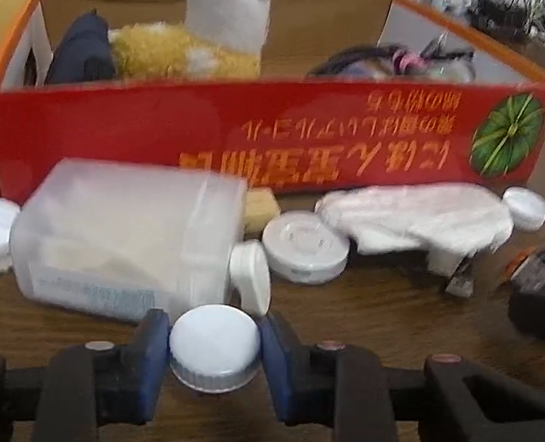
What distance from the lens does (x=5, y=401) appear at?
87 millimetres

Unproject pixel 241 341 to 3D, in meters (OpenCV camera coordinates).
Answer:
(-0.008, 0.032, 0.137)

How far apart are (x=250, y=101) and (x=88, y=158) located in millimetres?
77

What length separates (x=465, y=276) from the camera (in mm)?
236

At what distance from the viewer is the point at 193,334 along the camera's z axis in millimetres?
137

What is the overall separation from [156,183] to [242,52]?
0.156m

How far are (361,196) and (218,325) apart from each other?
0.145 m

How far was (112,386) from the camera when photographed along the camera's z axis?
9.7 centimetres

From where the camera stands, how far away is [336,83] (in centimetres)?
24.2

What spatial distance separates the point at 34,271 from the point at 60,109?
7.2 centimetres

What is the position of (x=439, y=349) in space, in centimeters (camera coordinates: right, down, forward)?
(6.9, 5.3, 20.6)

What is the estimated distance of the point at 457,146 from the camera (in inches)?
11.45

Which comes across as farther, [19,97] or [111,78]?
[111,78]

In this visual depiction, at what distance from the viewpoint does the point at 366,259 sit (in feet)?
0.815

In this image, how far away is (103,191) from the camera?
200mm

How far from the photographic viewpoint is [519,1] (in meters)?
0.715

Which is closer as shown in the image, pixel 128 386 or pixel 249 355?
pixel 128 386

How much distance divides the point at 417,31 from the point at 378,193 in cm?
22.9

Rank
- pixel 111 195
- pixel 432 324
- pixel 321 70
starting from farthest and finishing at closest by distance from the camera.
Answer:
1. pixel 321 70
2. pixel 432 324
3. pixel 111 195

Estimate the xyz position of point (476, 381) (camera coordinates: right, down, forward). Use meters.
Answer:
(0.039, 0.031, 0.093)

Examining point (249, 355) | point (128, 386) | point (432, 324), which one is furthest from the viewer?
point (432, 324)

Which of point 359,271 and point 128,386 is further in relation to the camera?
point 359,271

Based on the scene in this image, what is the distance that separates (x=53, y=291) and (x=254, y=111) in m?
0.119
